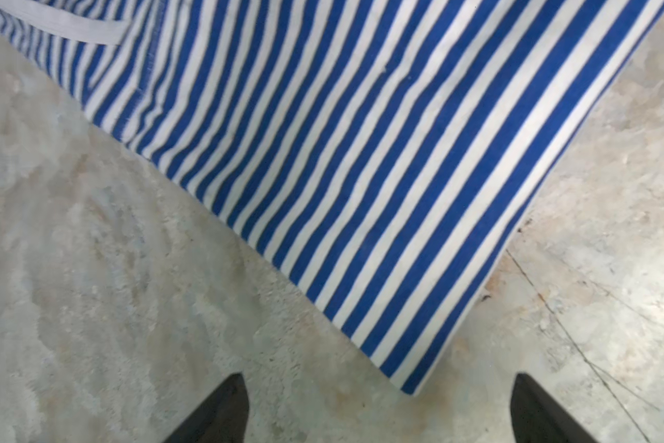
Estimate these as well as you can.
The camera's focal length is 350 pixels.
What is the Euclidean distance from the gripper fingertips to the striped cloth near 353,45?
Approximately 0.114 m
